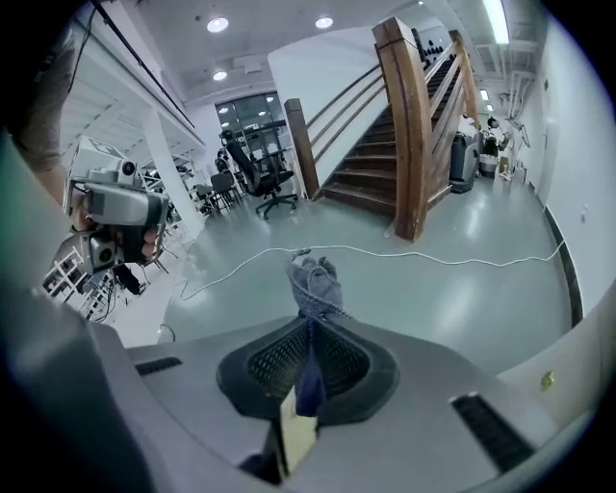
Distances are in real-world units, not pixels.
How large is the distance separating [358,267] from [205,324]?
0.96 metres

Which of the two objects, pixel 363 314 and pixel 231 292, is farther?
pixel 231 292

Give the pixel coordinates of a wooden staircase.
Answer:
(413, 116)

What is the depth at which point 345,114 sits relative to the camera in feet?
5.03

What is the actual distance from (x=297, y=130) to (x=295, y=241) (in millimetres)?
1311

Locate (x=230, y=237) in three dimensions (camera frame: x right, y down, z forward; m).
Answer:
(-0.980, -0.106, 1.585)

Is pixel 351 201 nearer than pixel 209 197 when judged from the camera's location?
Yes

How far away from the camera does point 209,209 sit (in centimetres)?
317.1

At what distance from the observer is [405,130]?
53.7cm

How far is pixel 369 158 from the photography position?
1.42 metres

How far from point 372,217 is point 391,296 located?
30.82 inches

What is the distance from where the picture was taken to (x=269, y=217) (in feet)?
5.83

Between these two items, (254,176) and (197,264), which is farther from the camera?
(254,176)

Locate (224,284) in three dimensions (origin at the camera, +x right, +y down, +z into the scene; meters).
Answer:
(-0.638, 0.275, 0.936)

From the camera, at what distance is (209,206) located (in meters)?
3.18

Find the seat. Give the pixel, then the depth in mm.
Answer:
(254, 177), 1460 mm

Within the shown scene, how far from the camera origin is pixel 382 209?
1.14 metres

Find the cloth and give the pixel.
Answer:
(315, 278)

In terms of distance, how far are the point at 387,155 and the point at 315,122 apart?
951 mm

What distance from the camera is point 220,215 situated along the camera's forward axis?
8.788 feet
